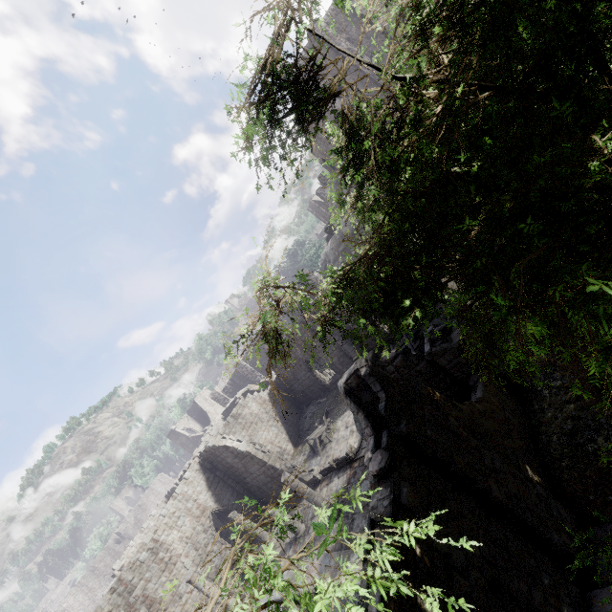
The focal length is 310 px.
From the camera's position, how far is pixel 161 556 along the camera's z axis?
18281 millimetres

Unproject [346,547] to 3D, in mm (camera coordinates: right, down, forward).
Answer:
(1748, 10387, 13164)

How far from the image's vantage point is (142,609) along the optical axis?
16.4m

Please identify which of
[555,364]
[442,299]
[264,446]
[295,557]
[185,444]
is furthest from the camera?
[185,444]

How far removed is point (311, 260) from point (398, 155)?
6452 cm

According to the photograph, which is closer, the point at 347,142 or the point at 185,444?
the point at 347,142

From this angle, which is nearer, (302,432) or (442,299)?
(442,299)

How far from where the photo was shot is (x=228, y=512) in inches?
855

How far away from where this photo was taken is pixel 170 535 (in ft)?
62.8

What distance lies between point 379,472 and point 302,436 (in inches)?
905

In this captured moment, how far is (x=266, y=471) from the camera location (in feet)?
67.5

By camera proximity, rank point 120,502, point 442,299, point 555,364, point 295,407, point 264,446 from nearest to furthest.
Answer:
point 442,299
point 555,364
point 264,446
point 295,407
point 120,502

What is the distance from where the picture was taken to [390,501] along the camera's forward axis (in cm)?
567

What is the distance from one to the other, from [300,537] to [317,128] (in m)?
20.2

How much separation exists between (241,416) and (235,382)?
42.0 ft

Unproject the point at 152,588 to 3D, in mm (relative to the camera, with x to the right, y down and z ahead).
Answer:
(-8621, 15872, 17188)

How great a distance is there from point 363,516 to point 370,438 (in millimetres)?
8938

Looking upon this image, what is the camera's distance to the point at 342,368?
26.8 m

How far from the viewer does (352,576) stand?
1283 mm

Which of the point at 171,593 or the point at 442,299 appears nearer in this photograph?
the point at 442,299

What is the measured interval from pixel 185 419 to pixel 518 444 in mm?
47907

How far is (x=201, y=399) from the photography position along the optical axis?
4512 cm

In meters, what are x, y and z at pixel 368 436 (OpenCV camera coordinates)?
(1.57, 3.27, 7.68)
